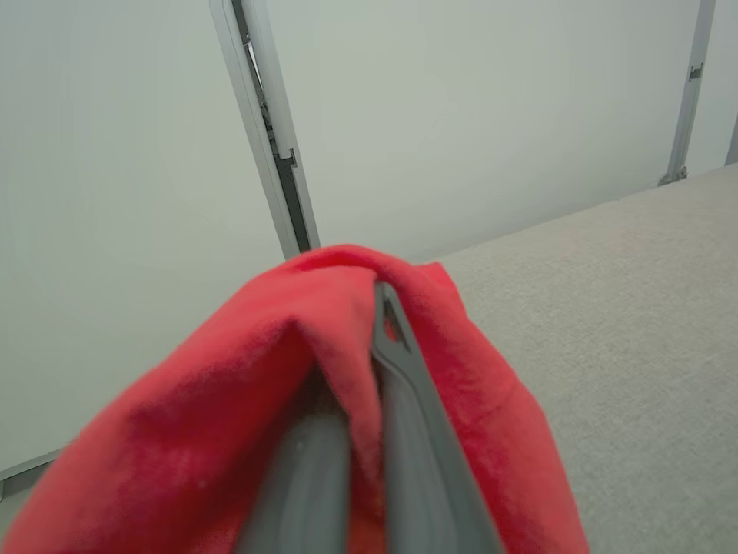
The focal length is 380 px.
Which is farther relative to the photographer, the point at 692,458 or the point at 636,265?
the point at 636,265

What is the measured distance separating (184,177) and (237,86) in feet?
0.53

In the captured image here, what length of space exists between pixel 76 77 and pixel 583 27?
91.0 centimetres

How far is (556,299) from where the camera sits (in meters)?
0.38

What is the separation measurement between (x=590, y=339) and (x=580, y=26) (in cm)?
74.5

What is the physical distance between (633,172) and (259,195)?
995 millimetres

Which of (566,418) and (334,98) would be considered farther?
(334,98)

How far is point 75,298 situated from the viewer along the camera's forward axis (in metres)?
0.60

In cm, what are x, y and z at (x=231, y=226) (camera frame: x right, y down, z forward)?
(-24.0, -8.8, 65.3)

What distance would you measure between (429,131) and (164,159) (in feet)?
1.52

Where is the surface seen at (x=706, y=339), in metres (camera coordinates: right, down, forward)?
(0.283, 0.053, 0.302)

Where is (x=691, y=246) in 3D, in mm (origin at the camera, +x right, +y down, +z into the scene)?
(375, -35, 421)

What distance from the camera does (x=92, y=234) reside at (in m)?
0.57

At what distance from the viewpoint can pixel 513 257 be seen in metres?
0.47

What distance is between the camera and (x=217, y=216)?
636 mm

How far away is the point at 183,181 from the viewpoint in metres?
0.59

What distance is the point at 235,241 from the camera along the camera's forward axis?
2.184ft

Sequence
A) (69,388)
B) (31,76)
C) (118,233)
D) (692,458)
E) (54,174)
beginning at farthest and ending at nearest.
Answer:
(69,388), (118,233), (54,174), (31,76), (692,458)

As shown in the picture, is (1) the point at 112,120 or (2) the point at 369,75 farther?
(2) the point at 369,75

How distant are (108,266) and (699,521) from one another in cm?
74.4

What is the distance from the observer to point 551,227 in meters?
0.53

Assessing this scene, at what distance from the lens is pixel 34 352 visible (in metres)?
0.60

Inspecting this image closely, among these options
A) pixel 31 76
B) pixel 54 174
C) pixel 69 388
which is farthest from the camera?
pixel 69 388
